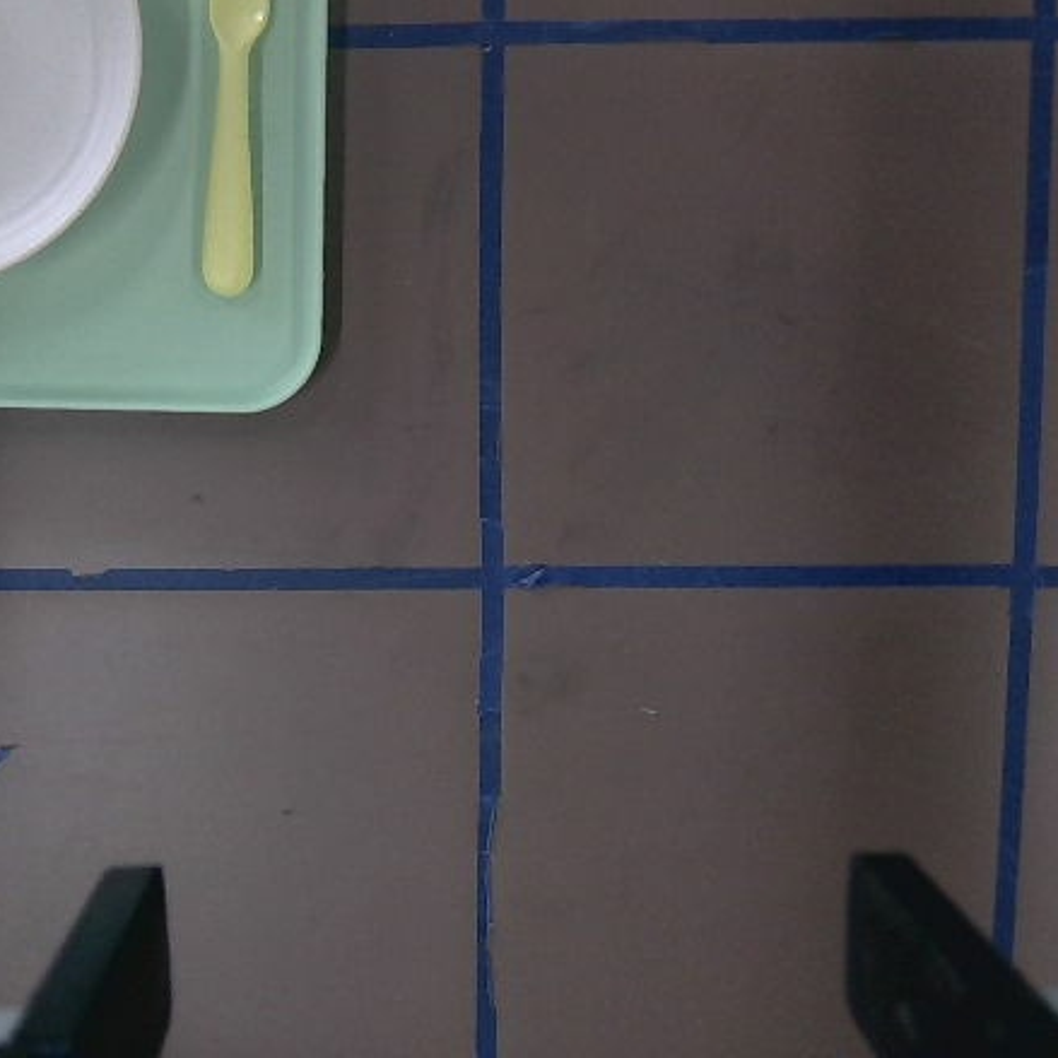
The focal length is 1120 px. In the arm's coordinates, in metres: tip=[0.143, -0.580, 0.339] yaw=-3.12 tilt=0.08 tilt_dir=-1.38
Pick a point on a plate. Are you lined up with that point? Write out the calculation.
Plate: at (18, 104)
Going straight down, the gripper lands at: (462, 594)
Offset right in the image ≈ -0.187 m
Offset up in the image ≈ 0.217 m
Image right, in the arm's axes = (cos(yaw), sin(yaw)) = (cos(-3.12), sin(-3.12)) = (-1.000, -0.022)
Image up, in the arm's axes = (-sin(yaw), cos(yaw)) = (0.022, -1.000)
Move = offset right × image right + offset up × image up = -0.187 × (-1.000, -0.022) + 0.217 × (0.022, -1.000) = (0.192, -0.213) m
New position = tip + move = (0.143, -0.580) + (0.192, -0.213) = (0.335, -0.793) m
Distance to move = √(0.192² + (-0.213)²) = 0.287 m
Lined up (within 0.02 m)? 0.287 ≥ 0.02, so no
